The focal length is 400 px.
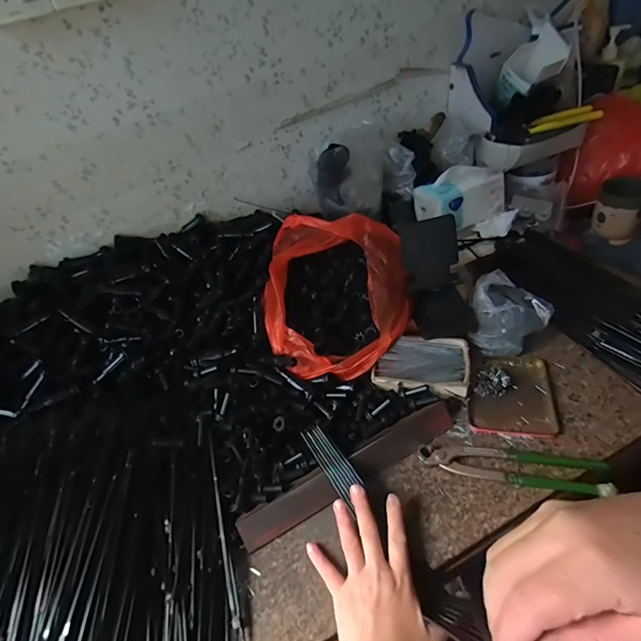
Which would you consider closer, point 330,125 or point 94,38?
point 94,38

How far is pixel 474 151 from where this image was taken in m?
0.82

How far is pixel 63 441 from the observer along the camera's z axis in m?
0.47

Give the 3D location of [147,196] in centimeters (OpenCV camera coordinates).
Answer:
(-30.9, -22.1, 71.1)

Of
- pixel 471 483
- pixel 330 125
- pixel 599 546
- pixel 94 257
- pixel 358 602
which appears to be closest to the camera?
pixel 599 546

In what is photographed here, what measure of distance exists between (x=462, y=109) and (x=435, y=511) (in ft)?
2.50

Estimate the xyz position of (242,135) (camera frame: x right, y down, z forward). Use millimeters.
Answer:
(-140, -333, 718)

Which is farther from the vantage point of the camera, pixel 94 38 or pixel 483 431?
pixel 94 38

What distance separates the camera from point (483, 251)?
2.430ft

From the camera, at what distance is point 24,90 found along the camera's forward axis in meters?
0.56

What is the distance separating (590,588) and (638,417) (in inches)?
15.76

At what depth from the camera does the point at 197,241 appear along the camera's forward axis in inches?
29.41

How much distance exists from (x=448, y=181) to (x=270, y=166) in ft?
1.11

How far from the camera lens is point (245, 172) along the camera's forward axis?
759 millimetres

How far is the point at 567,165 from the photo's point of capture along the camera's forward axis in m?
0.79

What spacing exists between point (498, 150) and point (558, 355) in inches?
16.00

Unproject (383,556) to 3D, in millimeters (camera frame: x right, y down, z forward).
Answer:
(63, 235, 396)

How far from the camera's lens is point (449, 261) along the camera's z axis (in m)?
0.57

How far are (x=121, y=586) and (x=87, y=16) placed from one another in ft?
2.30

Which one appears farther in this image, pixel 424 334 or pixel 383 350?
pixel 424 334

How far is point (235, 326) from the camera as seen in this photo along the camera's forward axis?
1.945 feet

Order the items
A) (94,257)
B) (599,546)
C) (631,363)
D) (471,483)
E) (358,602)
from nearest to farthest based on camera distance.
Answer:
(599,546)
(358,602)
(471,483)
(631,363)
(94,257)

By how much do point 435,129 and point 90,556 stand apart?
0.86 meters
